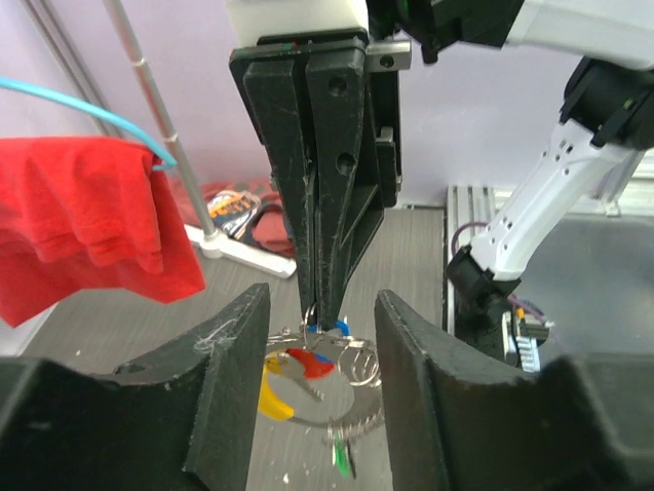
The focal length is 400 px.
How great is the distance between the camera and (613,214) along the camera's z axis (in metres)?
0.732

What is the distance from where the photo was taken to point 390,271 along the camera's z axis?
2.335 feet

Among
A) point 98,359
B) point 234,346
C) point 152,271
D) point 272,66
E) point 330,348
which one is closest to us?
point 234,346

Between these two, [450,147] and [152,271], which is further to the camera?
[450,147]

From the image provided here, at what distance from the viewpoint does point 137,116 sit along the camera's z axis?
2.793 ft

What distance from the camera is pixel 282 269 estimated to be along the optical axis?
0.717 m

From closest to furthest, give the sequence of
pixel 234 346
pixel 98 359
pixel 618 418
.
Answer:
pixel 618 418, pixel 234 346, pixel 98 359

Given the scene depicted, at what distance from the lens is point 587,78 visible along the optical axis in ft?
1.234

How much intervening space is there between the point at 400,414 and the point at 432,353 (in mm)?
23

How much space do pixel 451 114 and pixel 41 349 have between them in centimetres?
82.5

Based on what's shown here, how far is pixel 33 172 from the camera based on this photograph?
15.11 inches

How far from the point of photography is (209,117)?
817 millimetres

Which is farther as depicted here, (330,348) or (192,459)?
(330,348)

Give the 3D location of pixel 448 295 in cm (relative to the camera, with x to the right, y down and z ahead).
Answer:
(19.8, 8.2, 65.8)

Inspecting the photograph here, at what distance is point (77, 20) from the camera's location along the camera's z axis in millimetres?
713

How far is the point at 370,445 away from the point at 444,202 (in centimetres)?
49.8

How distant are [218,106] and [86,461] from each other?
2.716ft

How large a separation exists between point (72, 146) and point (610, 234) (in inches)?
32.09

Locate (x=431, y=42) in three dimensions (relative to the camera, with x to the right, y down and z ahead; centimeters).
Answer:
(6.3, -12.2, 24.0)

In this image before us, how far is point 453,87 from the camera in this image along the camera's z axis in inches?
26.66

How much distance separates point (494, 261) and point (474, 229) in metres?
0.262

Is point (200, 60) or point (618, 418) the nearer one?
point (618, 418)

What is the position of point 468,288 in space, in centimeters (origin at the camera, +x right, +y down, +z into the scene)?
(18.5, 5.6, 52.5)
